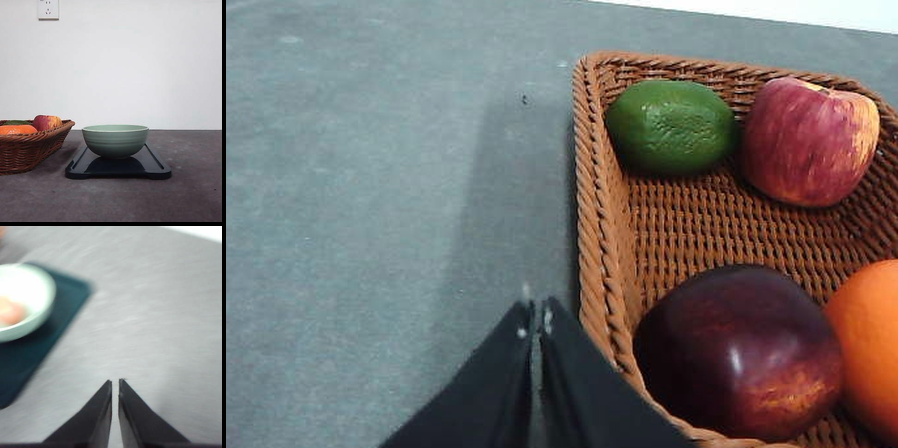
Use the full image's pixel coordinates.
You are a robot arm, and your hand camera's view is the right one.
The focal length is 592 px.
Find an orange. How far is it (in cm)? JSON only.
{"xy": [894, 347], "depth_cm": 20.4}
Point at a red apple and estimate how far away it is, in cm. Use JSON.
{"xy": [809, 140], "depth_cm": 32.1}
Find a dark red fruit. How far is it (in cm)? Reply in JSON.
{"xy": [741, 350], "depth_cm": 19.0}
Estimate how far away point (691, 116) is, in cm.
34.3
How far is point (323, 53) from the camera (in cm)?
50.8
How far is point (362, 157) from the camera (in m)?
0.38
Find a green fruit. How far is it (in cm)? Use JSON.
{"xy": [672, 125], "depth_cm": 34.0}
